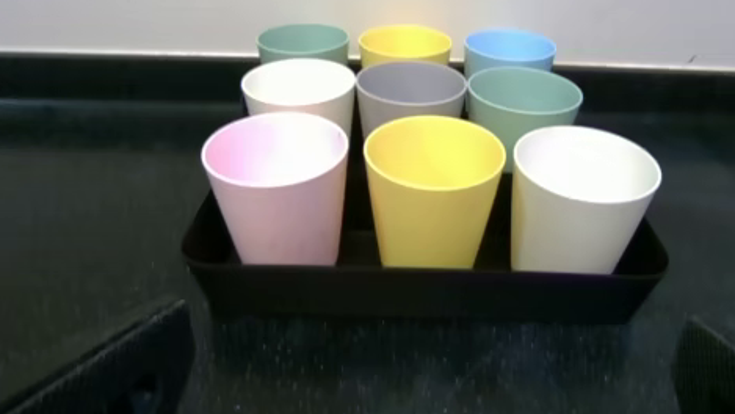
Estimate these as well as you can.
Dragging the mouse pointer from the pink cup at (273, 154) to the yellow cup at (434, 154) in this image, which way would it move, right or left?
Right.
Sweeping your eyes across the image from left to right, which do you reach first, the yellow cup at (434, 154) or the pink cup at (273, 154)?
The pink cup.
